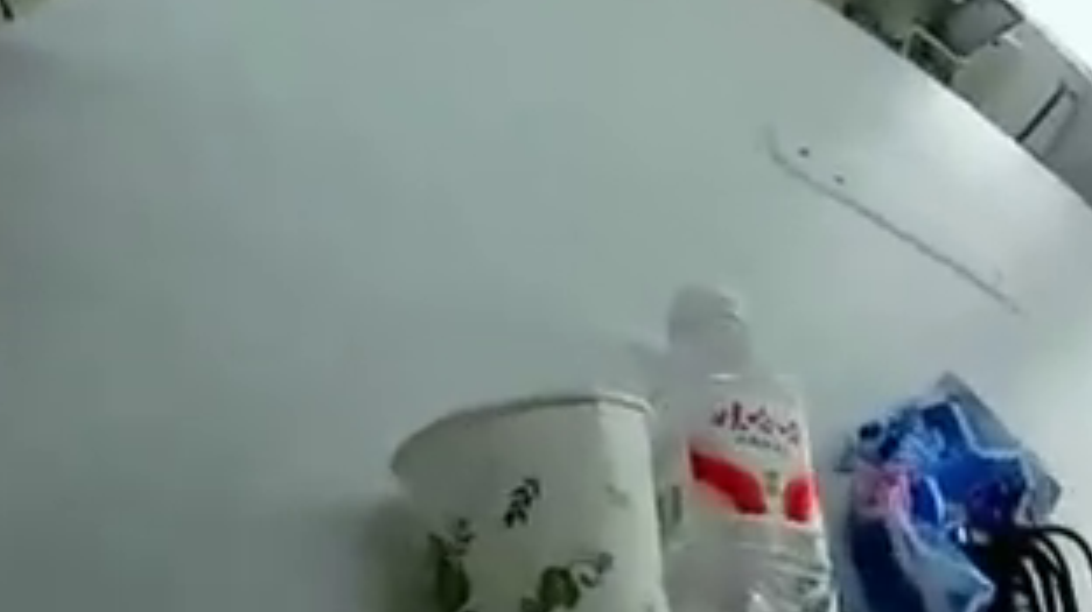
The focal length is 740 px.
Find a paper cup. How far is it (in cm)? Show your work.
Pixel: (533, 491)
Endpoints: (436, 597), (658, 572)
Apparent size = sqrt((658 - 436)^2 + (597 - 572)^2) = 223 px
Actual size ≈ 5.4 cm
Depth = focal length * actual size / apparent size = 740 * 5.4 / 223 = 17.9 cm
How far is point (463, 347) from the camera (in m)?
0.267
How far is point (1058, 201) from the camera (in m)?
0.964
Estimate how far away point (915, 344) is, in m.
0.428
